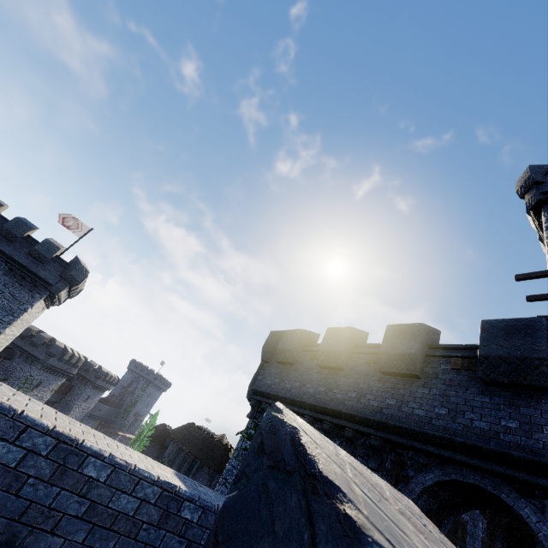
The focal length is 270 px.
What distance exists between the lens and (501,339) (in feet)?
24.0

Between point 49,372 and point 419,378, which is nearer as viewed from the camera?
point 419,378

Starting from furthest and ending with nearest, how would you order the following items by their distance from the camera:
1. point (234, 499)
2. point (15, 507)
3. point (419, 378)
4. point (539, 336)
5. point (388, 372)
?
point (388, 372)
point (419, 378)
point (539, 336)
point (15, 507)
point (234, 499)

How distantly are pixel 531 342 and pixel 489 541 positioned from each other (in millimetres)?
14929

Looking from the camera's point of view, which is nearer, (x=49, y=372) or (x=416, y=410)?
(x=416, y=410)

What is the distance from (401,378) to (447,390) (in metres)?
1.44

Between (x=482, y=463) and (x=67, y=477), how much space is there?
8157 mm

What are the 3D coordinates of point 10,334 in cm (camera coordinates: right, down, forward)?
(-2345, 538, 2441)

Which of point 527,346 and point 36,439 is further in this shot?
point 527,346

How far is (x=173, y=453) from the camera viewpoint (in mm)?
46656

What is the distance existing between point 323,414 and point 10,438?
372 inches

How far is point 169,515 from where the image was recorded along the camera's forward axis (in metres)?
3.78

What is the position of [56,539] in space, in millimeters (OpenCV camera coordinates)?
(-2446, 2987, 3088)

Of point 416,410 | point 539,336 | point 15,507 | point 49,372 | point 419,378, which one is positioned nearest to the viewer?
point 15,507

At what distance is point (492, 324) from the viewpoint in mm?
7723

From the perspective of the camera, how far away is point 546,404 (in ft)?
20.4

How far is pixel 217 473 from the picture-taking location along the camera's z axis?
39406mm

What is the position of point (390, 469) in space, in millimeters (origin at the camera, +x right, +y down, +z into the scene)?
(3361, 5668, 7938)

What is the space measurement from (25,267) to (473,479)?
30.1m

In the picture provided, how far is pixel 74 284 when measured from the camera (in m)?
24.5

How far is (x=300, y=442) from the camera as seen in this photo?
1.04 metres

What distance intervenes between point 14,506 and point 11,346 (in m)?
53.2

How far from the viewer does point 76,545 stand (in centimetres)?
317
